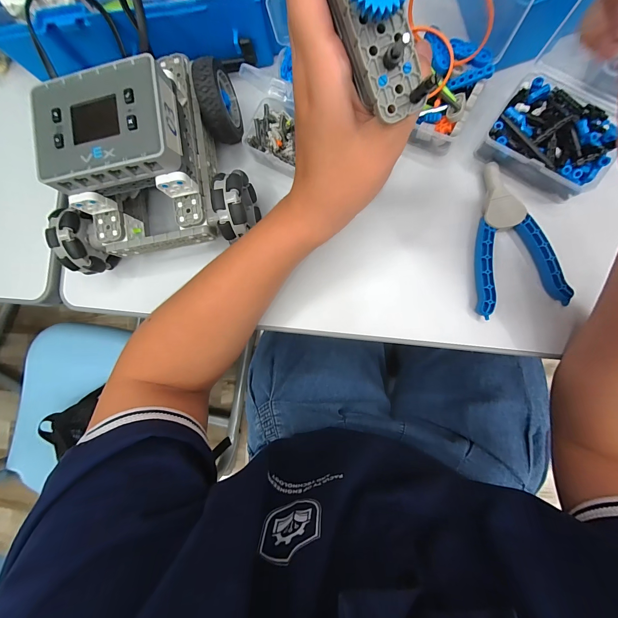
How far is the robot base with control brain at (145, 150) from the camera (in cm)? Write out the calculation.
Edges: (37, 175), (242, 125)
Actual span parallel to the image plane ≈ 18.3 cm
Apparent span = √((242 − 37)² + (175 − 125)²) = 211 px
Focal length ≈ 290 px
Distance from the camera = focal length × actual span / apparent span = 290 × 18.3 / 211 = 25.2 cm
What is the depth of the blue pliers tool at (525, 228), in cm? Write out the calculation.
Edges: (486, 164), (567, 305)
Actual span parallel to the image plane ≈ 14.3 cm
Apparent span = √((567 − 486)² + (305 − 164)²) = 163 px
Distance from the camera = focal length × actual span / apparent span = 290 × 14.3 / 163 = 25.4 cm
